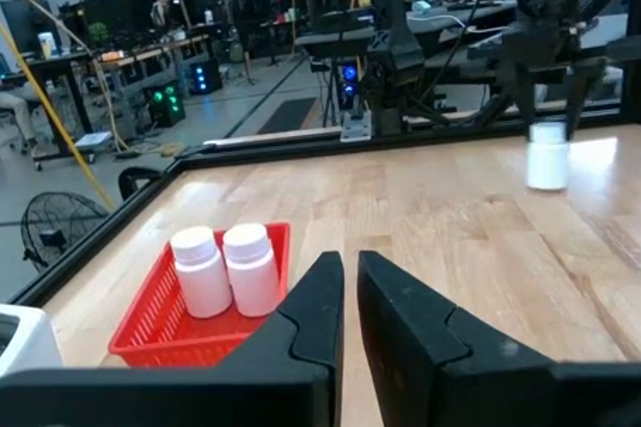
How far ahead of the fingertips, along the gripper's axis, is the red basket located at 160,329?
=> 0.195 meters
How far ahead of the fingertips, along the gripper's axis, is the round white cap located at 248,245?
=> 0.223 meters
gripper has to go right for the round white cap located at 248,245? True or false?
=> false
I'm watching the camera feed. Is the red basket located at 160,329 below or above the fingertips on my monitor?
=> below
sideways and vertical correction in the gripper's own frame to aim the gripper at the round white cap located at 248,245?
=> left 0.054 meters, down 0.110 meters
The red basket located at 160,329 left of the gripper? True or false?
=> true
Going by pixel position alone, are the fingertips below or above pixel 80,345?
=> above
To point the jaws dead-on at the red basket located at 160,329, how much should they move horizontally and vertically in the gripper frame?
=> left 0.121 meters, down 0.168 meters
